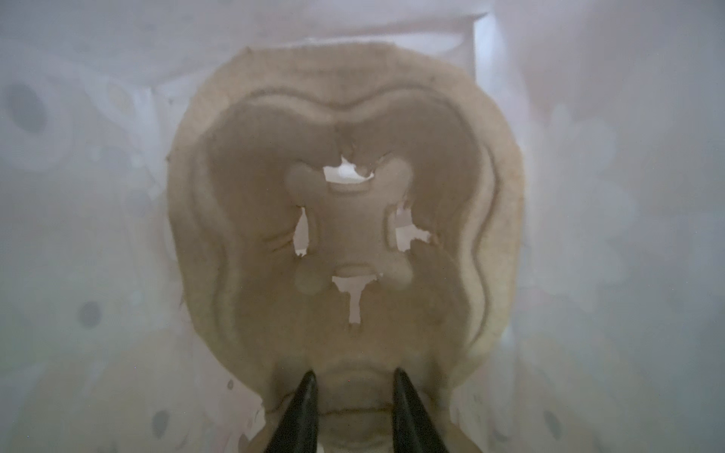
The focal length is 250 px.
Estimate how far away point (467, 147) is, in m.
0.080
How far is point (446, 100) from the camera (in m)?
0.074
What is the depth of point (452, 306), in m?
0.099
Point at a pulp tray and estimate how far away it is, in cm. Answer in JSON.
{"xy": [344, 117], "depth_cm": 7.9}
